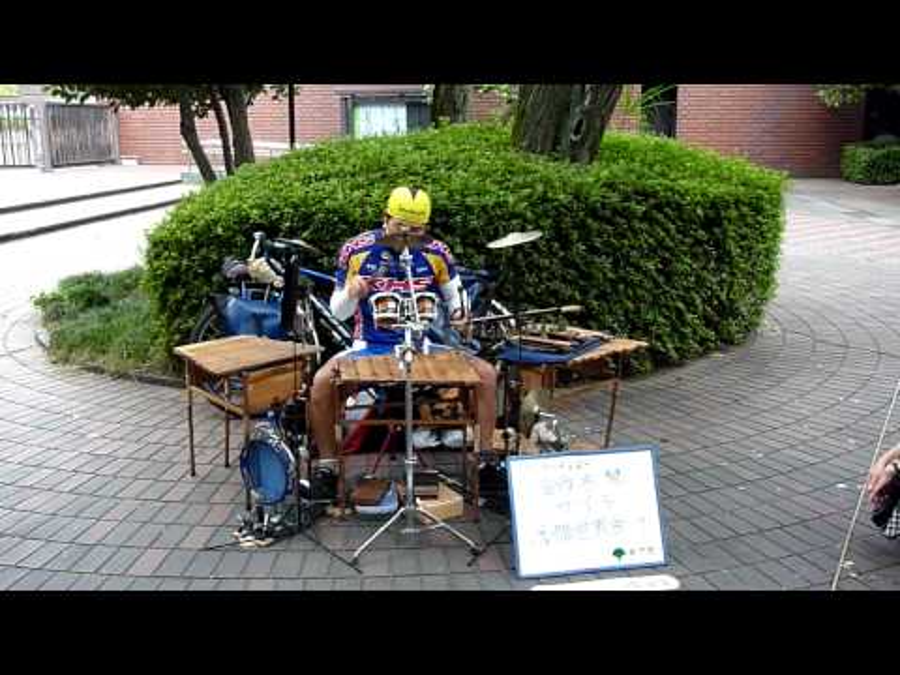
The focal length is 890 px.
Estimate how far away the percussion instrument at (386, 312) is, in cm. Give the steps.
Edges: (387, 291), (387, 329)
Real size ≈ 19.2 cm
Size in the image = 329 - 291 = 38 px
Depth = focal length * real size / size in the image = 890 * 19.2 / 38 = 449.7 cm
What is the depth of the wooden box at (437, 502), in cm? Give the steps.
Edges: (416, 502), (463, 502)
Real size ≈ 22.7 cm
Size in the image = 463 - 416 = 47 px
Depth = focal length * real size / size in the image = 890 * 22.7 / 47 = 429.9 cm
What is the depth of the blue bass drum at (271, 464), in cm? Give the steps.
Edges: (267, 422), (267, 505)
Real size ≈ 37.4 cm
Size in the image = 505 - 422 = 83 px
Depth = focal length * real size / size in the image = 890 * 37.4 / 83 = 401.0 cm
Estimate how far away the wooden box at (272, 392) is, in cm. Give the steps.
Edges: (242, 396), (302, 382)
Real size ≈ 31.2 cm
Size in the image = sqrt((302 - 242)^2 + (396 - 382)^2) = 62 px
Depth = focal length * real size / size in the image = 890 * 31.2 / 62 = 447.9 cm
